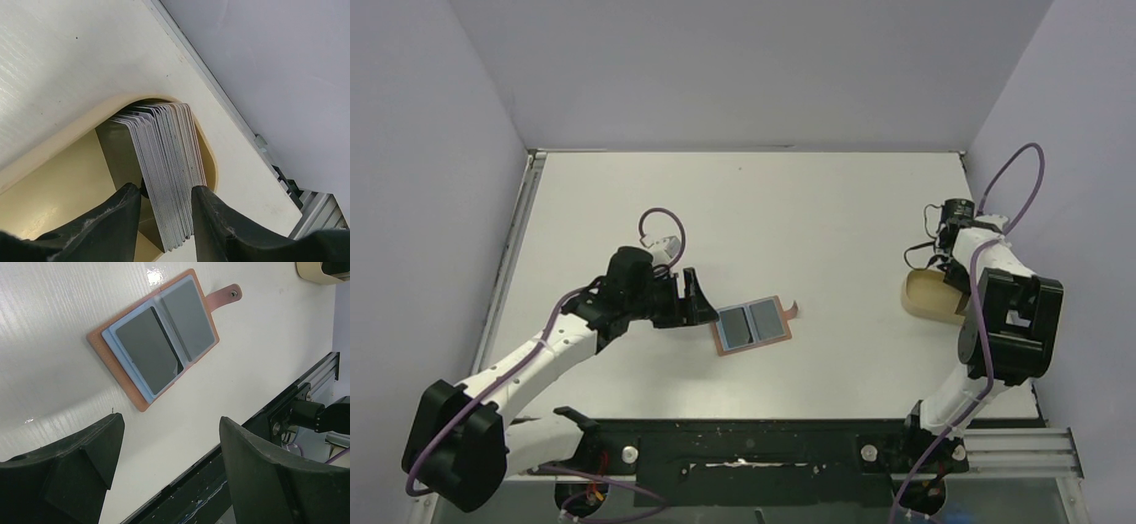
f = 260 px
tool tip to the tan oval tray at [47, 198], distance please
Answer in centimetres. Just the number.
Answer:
8.6
